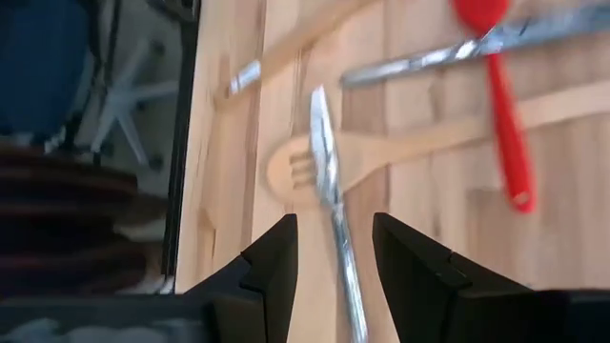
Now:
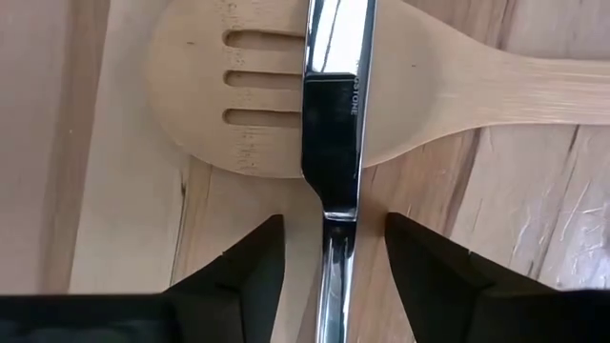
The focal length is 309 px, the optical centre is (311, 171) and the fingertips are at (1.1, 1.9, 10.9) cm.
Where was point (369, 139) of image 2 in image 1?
[341, 181]
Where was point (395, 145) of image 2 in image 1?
[351, 180]
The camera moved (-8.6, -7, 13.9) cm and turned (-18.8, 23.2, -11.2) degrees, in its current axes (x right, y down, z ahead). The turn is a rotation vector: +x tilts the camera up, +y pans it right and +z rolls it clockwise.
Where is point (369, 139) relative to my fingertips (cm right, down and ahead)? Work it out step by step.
Same point in image 1: (341, 181)
Lens distortion: small
Corrected for the turn = (341, 181) rotated by (18.8, -23.2, 11.2) degrees = (219, 67)
Disparity in x = 219 - 369 = -150 px
Pixels from centre = 219 - 311 = -92 px
Depth = (focal length * move right - pixels from centre * move ahead) / disparity = (309 * (-8.6) - (-92) * 13.9) / (-150) = (-2657.4 - (-1278.8)) / (-150) = -1378.6 / (-150) = 9.2 cm
Right of the camera = (x - centre x) * depth / focal length = (369 - 311) * 9.2 / 309 = 1.7 cm
Down from the camera = (y - centre y) * depth / focal length = (139 - 171) * 9.2 / 309 = -1.0 cm
From the fingertips = (right, down, depth) - fingertips = (1.7, -1.0, 9.2) - (1.1, 1.9, 10.9) = (0.6, -2.9, -1.7) cm
Between the fingers? no
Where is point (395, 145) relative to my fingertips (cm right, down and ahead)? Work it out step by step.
Same point in image 1: (351, 180)
Lens distortion: small
Corrected for the turn = (351, 180) rotated by (18.8, -23.2, 11.2) degrees = (230, 69)
Disparity in x = 230 - 395 = -165 px
Pixels from centre = 230 - 311 = -81 px
Depth = (focal length * move right - pixels from centre * move ahead) / disparity = (309 * (-8.6) - (-81) * 13.9) / (-165) = (-2657.4 - (-1125.9)) / (-165) = -1531.5 / (-165) = 9.3 cm
Right of the camera = (x - centre x) * depth / focal length = (395 - 311) * 9.3 / 309 = 2.5 cm
Down from the camera = (y - centre y) * depth / focal length = (145 - 171) * 9.3 / 309 = -0.8 cm
From the fingertips = (right, down, depth) - fingertips = (2.5, -0.8, 9.3) - (1.1, 1.9, 10.9) = (1.4, -2.7, -1.6) cm
Between the fingers? no
